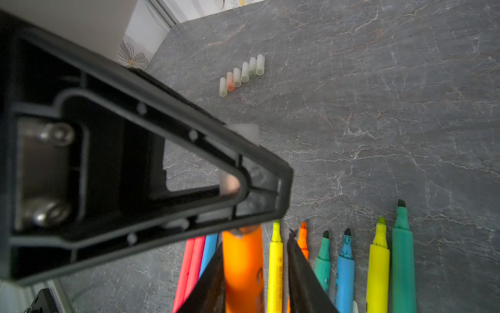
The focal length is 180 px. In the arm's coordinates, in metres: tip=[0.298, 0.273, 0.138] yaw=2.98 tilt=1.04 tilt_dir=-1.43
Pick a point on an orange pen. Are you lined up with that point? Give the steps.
Orange pen: at (242, 270)
Going straight down, the gripper lands at: (303, 252)
Gap right in the picture ≈ 0.005 m (as if seen from straight overhead; perspective puts the point's pixel left of the landing spot)
Gap up in the picture ≈ -0.007 m
Picture right, in the arm's axes = (cos(yaw), sin(yaw)) = (cos(2.98), sin(2.98)) = (-0.987, 0.161)
Picture up, in the arm's axes = (-sin(yaw), cos(yaw)) = (-0.161, -0.987)
Move = gap right · picture right + gap up · picture up = 0.005 · (-0.987, 0.161) + (-0.007) · (-0.161, -0.987) = (-0.004, 0.008) m
Target = tip + move = (0.298, 0.273) + (-0.004, 0.008) = (0.294, 0.281) m
Distance to move = √((-0.004)² + 0.008²) = 0.009 m
Lined up (within 0.02 m)? 0.009 < 0.02, so yes
